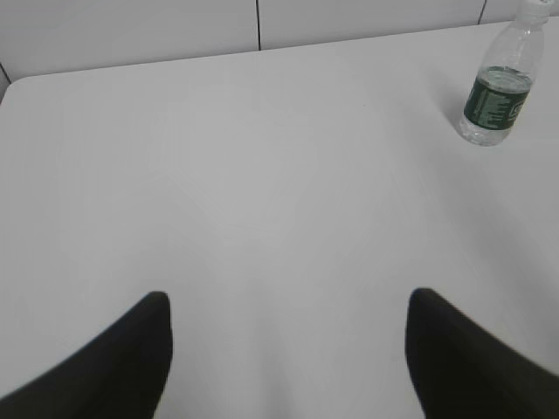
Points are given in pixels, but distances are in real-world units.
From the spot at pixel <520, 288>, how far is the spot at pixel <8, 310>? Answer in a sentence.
The vector from the spot at pixel <520, 288> to the spot at pixel <8, 310> has a length of 479 mm.
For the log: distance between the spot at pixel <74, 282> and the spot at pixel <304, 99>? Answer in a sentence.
Measured in 3D, the distance from the spot at pixel <74, 282> to the spot at pixel <304, 99> is 384 mm.
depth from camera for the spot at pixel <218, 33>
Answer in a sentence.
The distance from the camera to the spot at pixel <218, 33> is 701 mm.
